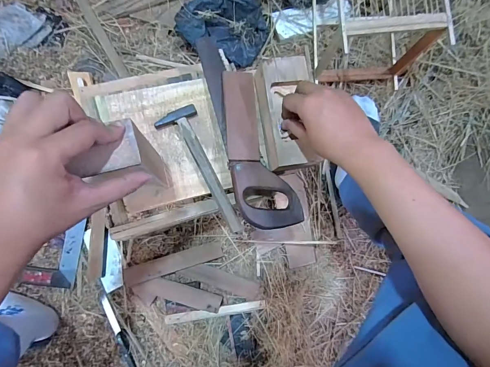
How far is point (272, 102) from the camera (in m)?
0.456
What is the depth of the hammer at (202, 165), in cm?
48.6
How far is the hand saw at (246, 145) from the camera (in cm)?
48.9
